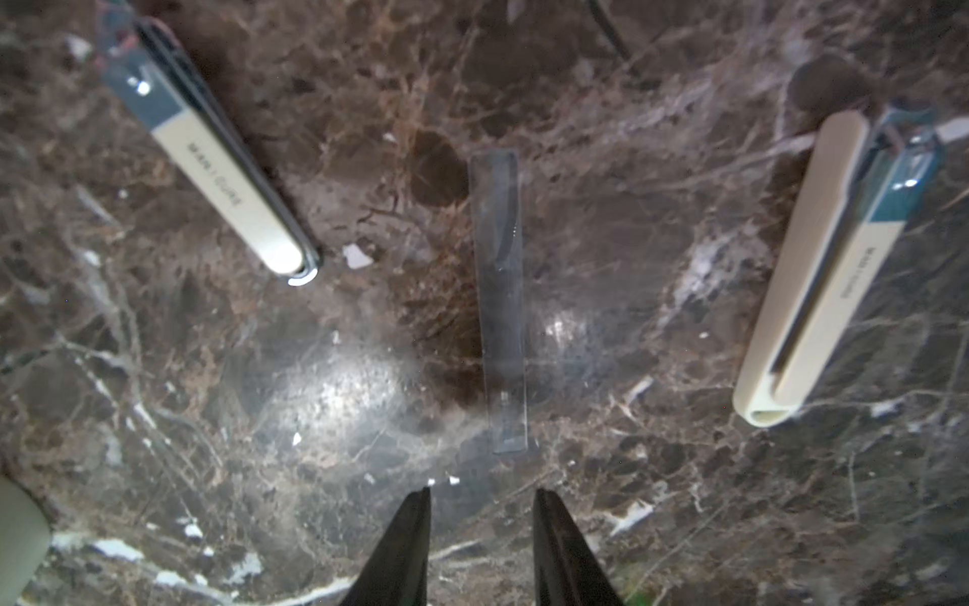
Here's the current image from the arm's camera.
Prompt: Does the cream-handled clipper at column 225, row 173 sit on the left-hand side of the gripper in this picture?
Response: Yes

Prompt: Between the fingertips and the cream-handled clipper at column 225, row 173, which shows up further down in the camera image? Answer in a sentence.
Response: In the camera image, the fingertips appear further down.

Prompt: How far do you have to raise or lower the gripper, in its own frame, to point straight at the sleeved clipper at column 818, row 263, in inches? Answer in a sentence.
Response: In the gripper's frame, the vertical correction needed to align with the sleeved clipper at column 818, row 263 is 2.3in up.

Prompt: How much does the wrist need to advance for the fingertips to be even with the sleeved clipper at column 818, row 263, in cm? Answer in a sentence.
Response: Measured along the approach axis, the fingertips are short of the sleeved clipper at column 818, row 263 by 2.4cm.

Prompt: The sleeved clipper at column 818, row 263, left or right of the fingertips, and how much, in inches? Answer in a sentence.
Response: The side offset from the fingertips to the sleeved clipper at column 818, row 263 works out to 3.5in right.

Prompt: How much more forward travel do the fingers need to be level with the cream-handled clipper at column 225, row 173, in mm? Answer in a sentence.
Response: The forward offset of the cream-handled clipper at column 225, row 173 from the gripper's fingertips along the gripper's axis is 17mm.

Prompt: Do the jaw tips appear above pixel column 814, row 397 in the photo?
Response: No.

